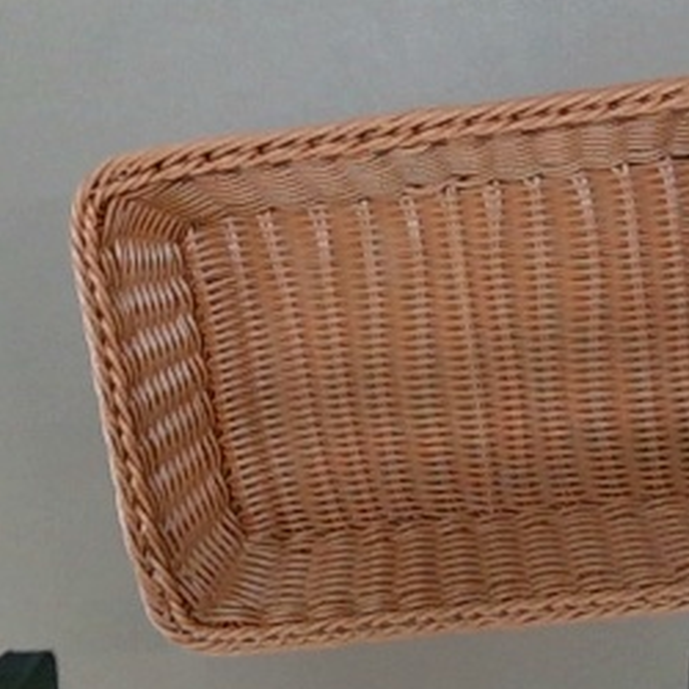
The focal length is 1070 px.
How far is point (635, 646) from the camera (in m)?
0.566
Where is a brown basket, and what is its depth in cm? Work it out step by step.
Pixel: (494, 362)
Opposite edges: (440, 111), (502, 623)
Size in pixels = sqrt((502 - 440)^2 + (623 - 111)^2) = 516 px
Actual size ≈ 23.9 cm
Distance = focal length * actual size / size in pixels = 1070 * 23.9 / 516 = 49.6 cm
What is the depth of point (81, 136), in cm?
54.1
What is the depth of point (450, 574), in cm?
52.3
